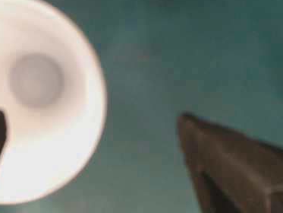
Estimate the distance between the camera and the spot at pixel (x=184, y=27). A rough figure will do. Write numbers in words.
twenty-seven centimetres
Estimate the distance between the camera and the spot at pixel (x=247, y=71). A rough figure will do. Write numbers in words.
twenty-eight centimetres
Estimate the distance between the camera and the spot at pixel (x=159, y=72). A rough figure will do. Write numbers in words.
twenty-eight centimetres
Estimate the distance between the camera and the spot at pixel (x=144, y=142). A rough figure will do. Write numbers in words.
twenty-eight centimetres
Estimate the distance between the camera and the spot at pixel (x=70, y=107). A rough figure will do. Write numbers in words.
twenty-six centimetres
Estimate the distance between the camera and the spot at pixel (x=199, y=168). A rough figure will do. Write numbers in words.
fifteen centimetres
